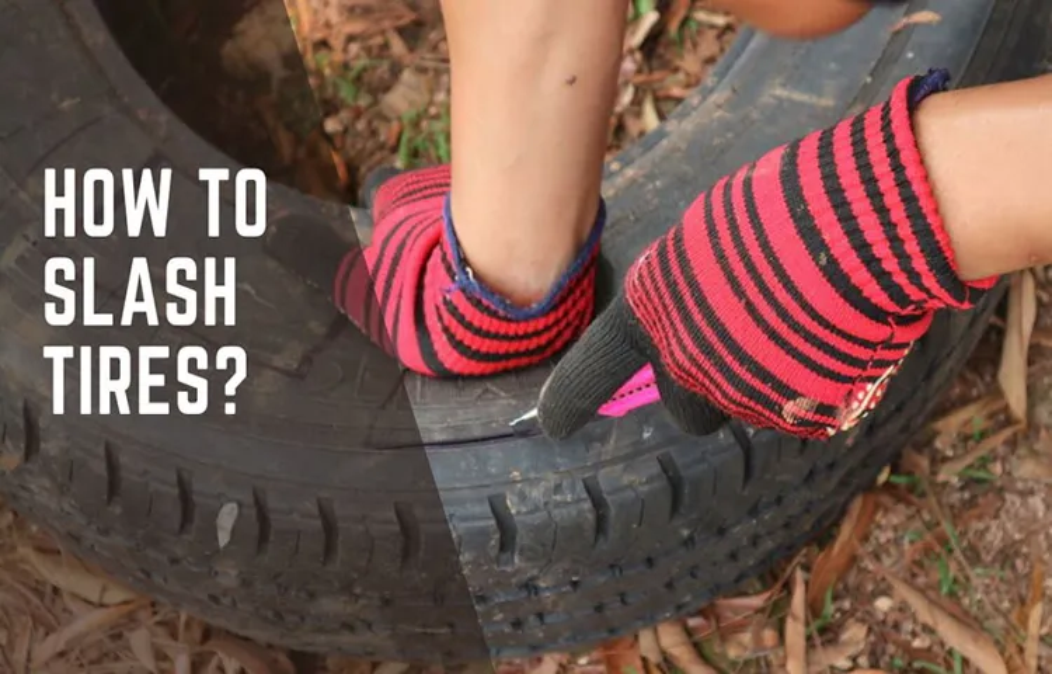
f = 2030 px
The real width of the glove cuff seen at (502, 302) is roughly 6.0 cm.
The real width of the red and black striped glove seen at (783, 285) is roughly 9.9 cm.
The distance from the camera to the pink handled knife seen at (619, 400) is 86.7 cm.
